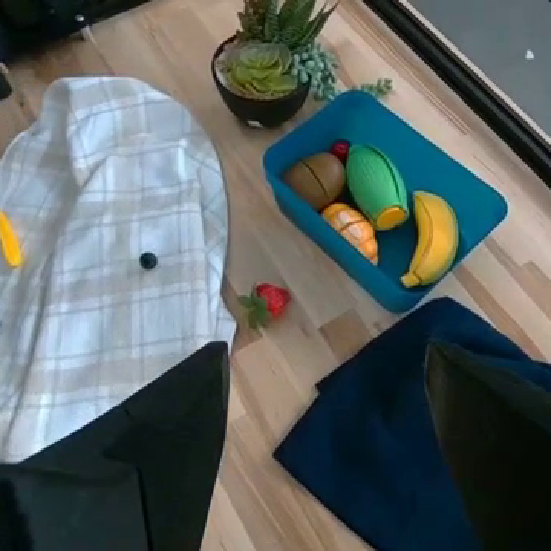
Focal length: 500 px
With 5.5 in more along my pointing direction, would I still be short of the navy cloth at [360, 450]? Yes
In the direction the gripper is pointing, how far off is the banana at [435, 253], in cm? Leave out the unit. 31.6
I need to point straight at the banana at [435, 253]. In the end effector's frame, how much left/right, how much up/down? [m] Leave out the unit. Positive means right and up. [+0.117, -0.077]
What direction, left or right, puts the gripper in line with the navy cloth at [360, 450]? right
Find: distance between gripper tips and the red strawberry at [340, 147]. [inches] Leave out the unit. 16.1
